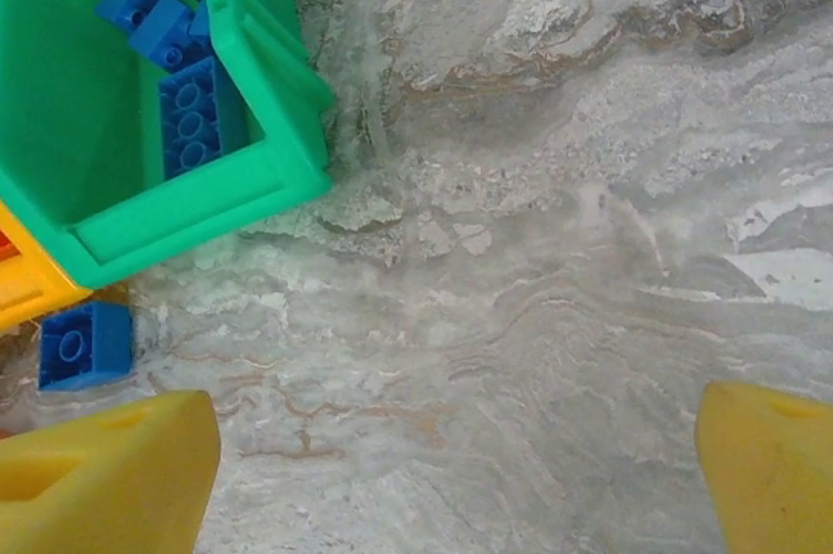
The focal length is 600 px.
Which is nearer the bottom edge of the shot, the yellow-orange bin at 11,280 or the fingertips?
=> The fingertips
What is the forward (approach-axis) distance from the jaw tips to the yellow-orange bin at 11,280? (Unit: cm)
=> 14.4
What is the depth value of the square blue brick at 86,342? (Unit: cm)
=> 25.7
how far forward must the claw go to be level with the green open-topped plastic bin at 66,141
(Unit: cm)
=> 17.5
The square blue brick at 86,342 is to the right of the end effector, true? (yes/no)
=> No
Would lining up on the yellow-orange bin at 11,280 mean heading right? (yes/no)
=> No
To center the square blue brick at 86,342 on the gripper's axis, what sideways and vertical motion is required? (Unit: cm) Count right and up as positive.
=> [-15.8, -9.8]
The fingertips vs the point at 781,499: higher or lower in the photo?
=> Higher
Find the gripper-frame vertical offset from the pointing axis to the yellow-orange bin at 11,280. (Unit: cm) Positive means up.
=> -7.2
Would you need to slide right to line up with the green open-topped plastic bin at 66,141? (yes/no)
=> No
